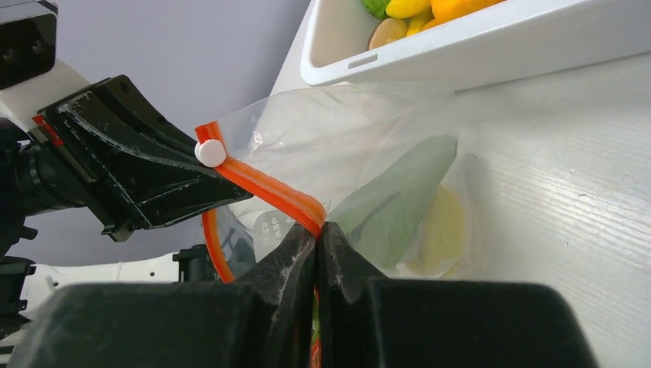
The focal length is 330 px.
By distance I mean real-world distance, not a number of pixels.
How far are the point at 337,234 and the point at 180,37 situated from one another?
665mm

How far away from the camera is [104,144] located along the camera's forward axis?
0.688ft

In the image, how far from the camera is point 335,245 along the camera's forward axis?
103 mm

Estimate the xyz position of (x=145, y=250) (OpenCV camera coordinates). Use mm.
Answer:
(-425, 163, 789)

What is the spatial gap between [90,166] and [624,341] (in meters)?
0.406

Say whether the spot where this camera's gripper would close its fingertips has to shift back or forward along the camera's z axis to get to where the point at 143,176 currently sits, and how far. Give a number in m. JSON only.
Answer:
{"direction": "forward", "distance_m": 0.075}

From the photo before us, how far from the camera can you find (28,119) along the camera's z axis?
192 millimetres

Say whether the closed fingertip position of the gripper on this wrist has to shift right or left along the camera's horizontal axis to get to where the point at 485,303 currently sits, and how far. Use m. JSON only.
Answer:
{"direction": "right", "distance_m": 0.018}

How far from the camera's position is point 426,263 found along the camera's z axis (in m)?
0.346

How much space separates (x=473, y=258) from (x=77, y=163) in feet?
1.174

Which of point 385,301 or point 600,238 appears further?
point 600,238

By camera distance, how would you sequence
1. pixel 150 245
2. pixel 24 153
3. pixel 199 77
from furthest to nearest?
pixel 150 245 → pixel 199 77 → pixel 24 153

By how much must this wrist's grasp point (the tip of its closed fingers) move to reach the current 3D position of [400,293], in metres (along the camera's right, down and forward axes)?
(0.010, -0.007, -0.116)

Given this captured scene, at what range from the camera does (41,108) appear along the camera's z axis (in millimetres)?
200

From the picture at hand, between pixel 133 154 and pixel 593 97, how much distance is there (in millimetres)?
388

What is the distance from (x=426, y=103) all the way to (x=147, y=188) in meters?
0.315

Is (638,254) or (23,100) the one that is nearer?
(23,100)

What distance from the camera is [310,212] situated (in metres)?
0.130

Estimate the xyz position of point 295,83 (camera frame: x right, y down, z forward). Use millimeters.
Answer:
(-57, -204, 685)

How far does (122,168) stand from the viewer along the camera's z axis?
21.8 cm

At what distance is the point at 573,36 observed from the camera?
260 millimetres

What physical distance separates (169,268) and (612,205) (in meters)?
0.548

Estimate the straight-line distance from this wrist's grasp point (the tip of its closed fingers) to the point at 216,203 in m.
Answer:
0.114

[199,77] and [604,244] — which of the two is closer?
[604,244]

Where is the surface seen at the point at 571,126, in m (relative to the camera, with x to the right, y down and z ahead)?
(0.237, -0.053, 0.312)

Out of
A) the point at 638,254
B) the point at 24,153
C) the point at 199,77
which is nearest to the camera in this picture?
the point at 24,153

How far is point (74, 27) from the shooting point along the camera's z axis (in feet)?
1.811
